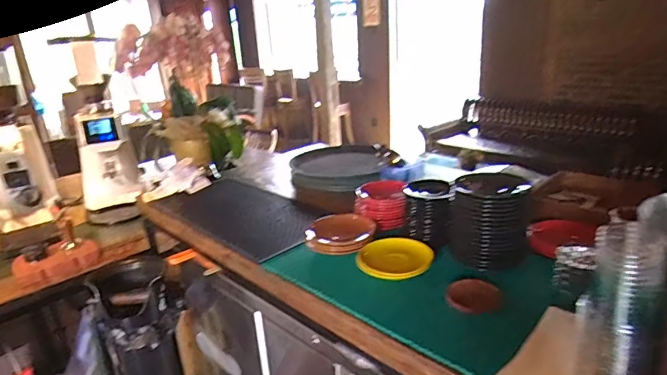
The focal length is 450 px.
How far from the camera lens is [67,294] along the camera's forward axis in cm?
220.6

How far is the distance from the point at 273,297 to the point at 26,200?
107.8 centimetres

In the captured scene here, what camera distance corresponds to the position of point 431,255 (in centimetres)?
92.1

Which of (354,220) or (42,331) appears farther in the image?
(42,331)

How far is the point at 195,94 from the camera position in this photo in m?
2.050

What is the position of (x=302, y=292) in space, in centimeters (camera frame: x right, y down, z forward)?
(-6.3, 21.3, 91.5)

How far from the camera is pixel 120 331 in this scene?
1267 millimetres

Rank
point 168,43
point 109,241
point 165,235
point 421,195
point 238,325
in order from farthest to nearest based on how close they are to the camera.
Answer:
point 168,43 > point 109,241 > point 165,235 > point 238,325 > point 421,195

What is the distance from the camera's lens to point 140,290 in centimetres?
131.6

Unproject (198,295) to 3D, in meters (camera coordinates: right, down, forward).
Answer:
(-0.444, 0.356, 1.490)

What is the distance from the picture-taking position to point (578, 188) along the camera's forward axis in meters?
1.255

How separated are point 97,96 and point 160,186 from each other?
417mm

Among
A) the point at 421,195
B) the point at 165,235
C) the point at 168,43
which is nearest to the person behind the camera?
the point at 421,195

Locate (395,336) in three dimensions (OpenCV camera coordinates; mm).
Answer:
(101, 246, 745)

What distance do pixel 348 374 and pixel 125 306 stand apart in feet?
2.365

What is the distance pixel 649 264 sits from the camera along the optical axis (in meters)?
0.460

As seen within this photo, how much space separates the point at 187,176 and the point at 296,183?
0.362m

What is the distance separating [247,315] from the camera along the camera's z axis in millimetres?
1183

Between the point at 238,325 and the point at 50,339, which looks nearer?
the point at 238,325

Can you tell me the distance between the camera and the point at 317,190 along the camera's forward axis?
1.459 metres

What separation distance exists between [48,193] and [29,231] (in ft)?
0.701

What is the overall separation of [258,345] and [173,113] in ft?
3.673

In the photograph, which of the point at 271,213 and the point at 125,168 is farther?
the point at 125,168
